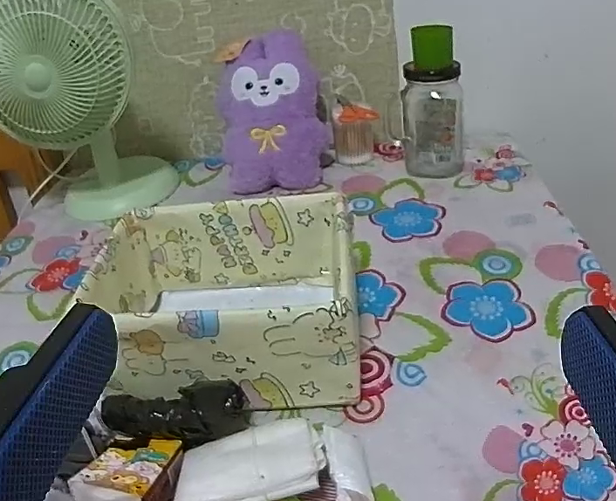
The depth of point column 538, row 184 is 0.62 meters.
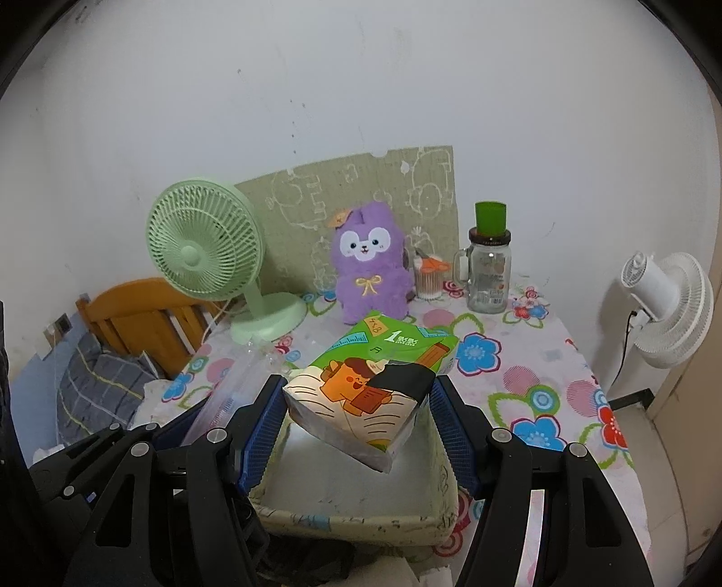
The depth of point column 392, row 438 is 0.09 meters.
